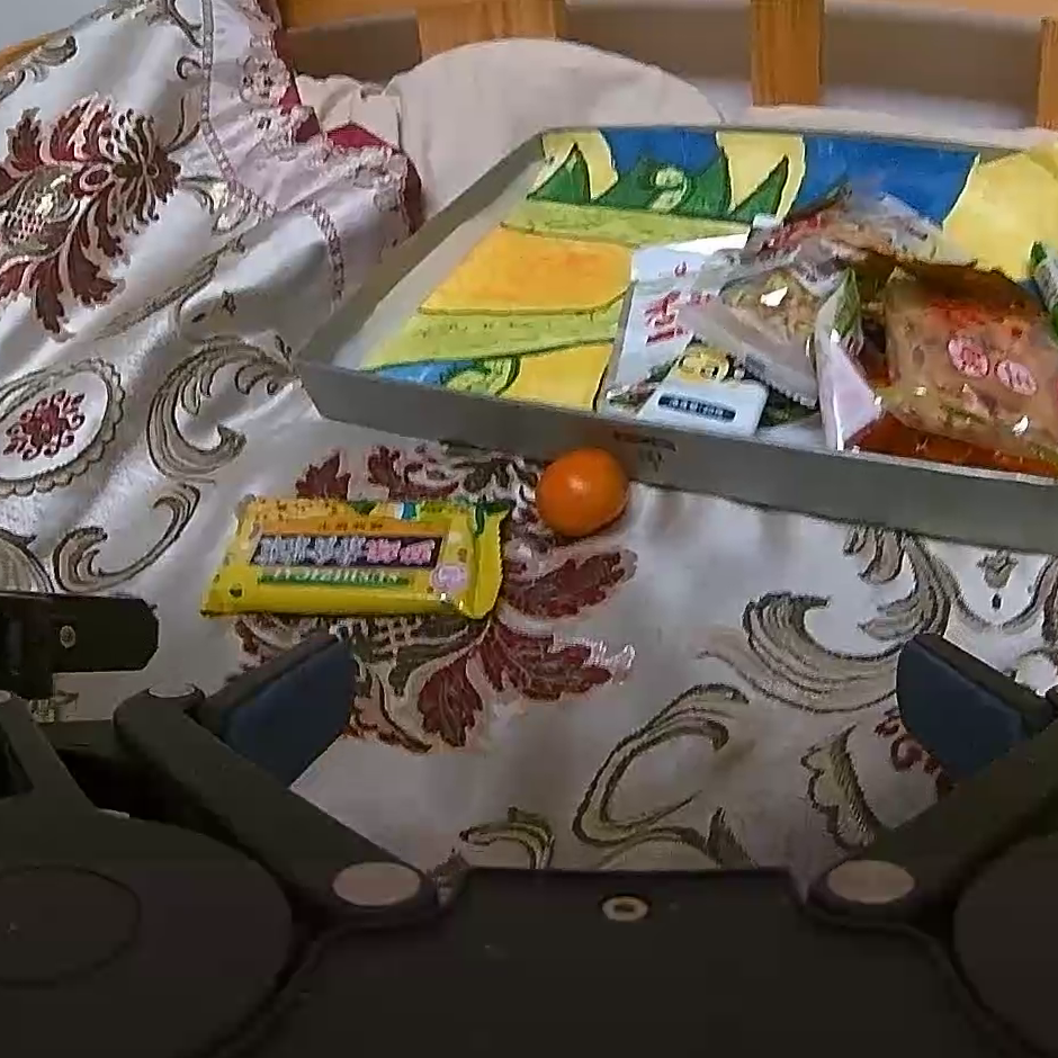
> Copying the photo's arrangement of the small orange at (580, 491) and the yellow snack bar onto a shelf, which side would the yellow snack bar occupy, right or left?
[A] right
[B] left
B
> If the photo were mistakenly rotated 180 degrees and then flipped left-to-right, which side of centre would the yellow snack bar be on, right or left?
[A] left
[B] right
A
